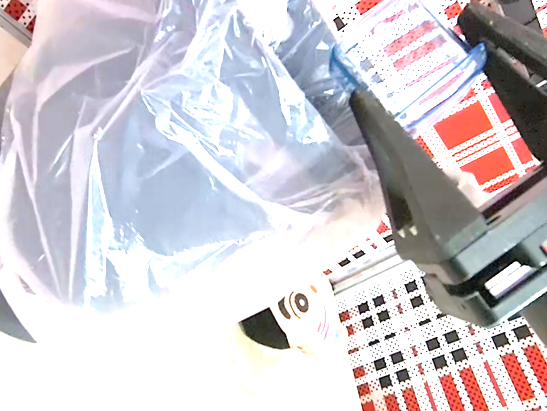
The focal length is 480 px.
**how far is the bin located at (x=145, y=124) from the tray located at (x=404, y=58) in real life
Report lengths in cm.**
12.4 cm

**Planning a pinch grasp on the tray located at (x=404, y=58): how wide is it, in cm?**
5.7 cm

